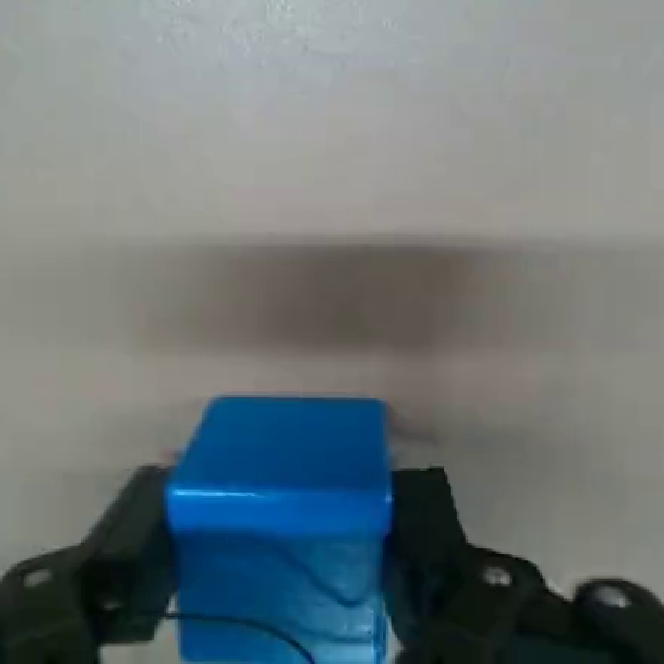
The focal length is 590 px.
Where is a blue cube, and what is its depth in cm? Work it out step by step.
Position in the image: (281, 519)
Opposite edges: (171, 530), (388, 530)
Size in pixels = 388 - 171 = 217 px
Physical size ≈ 4.5 cm
Distance from the camera = focal length · physical size / size in pixels = 590 · 4.5 / 217 = 12.2 cm
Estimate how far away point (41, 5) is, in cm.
14.3
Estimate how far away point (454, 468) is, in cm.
17.3
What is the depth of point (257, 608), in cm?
12.6
